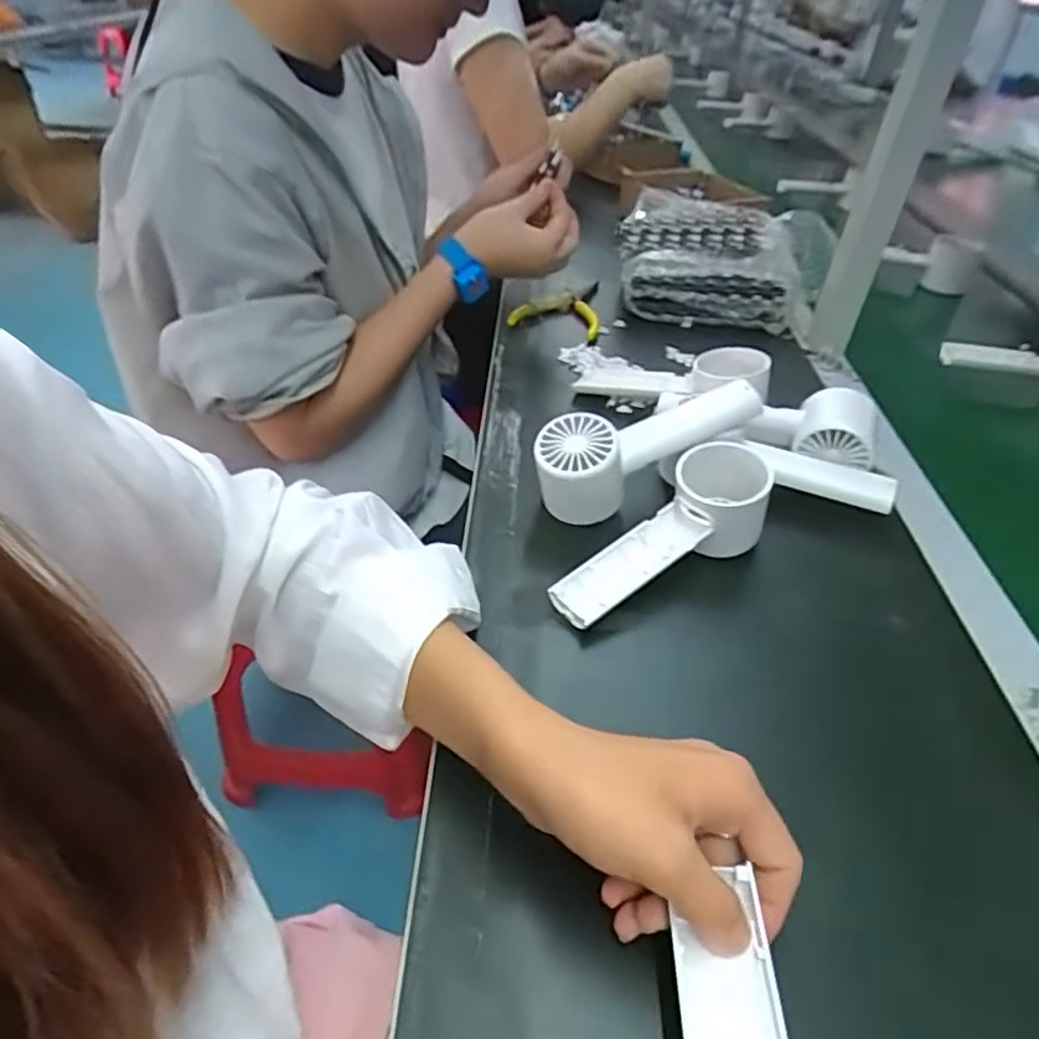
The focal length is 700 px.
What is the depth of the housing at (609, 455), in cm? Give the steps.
Endpoints: (533, 454), (763, 410)
True size ≈ 15.7 cm
Apparent size = √((763 - 533)² + (454 - 410)²) = 234 px
Distance = focal length × true size / apparent size = 700 × 15.7 / 234 = 47.0 cm
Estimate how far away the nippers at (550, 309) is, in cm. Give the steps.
Endpoints: (505, 321), (599, 317)
True size ≈ 9.8 cm
Apparent size = √((599 - 505)² + (321 - 317)²) = 94 px
Distance = focal length × true size / apparent size = 700 × 9.8 / 94 = 73.0 cm
